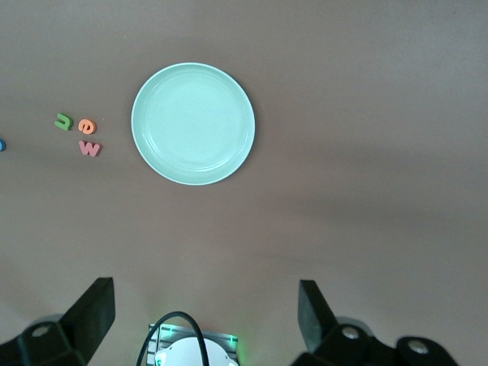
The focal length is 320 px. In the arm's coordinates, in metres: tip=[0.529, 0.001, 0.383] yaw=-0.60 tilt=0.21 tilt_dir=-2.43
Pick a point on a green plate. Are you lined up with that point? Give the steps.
Green plate: at (193, 122)
Where the gripper would land: (233, 135)
Offset right in the image ≈ -0.067 m
Offset up in the image ≈ 0.021 m
Image right, in the arm's axes = (cos(yaw), sin(yaw)) = (cos(-0.60), sin(-0.60)) = (0.825, -0.565)
Image up, in the arm's axes = (-sin(yaw), cos(yaw)) = (0.565, 0.825)
Move = offset right × image right + offset up × image up = -0.067 × (0.825, -0.565) + 0.021 × (0.565, 0.825) = (-0.043, 0.055) m
New position = tip + move = (0.529, 0.001) + (-0.043, 0.055) = (0.486, 0.056) m
Length of the move = √((-0.043)² + 0.055²) = 0.070 m
Lined up (within 0.02 m)? 0.070 ≥ 0.02, so no
